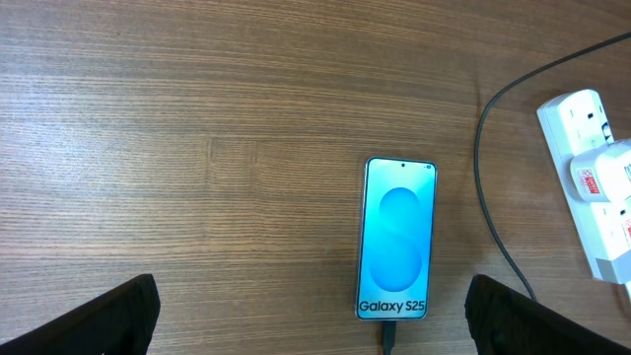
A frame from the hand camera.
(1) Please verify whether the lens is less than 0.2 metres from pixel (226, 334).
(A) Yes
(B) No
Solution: (B)
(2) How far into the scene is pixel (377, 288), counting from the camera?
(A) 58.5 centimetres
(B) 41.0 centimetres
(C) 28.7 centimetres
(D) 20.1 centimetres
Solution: (C)
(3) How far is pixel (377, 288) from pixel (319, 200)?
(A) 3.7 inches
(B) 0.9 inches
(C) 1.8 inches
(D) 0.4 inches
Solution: (A)
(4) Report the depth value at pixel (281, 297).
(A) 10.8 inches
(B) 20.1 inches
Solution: (A)
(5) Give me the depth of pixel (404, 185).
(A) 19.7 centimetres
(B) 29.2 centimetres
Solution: (B)
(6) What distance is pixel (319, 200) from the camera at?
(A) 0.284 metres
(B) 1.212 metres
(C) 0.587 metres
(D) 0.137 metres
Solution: (A)
